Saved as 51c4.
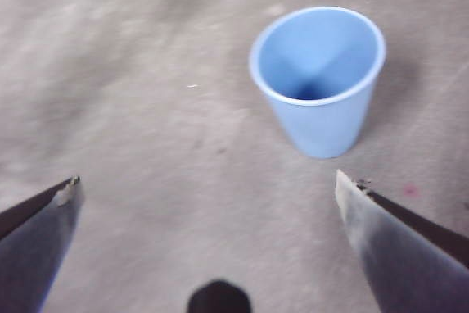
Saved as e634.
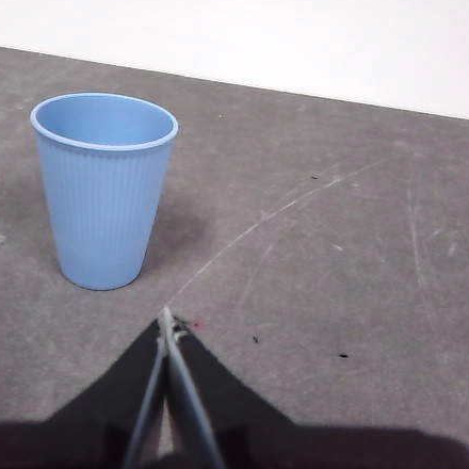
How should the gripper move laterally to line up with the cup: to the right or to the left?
left
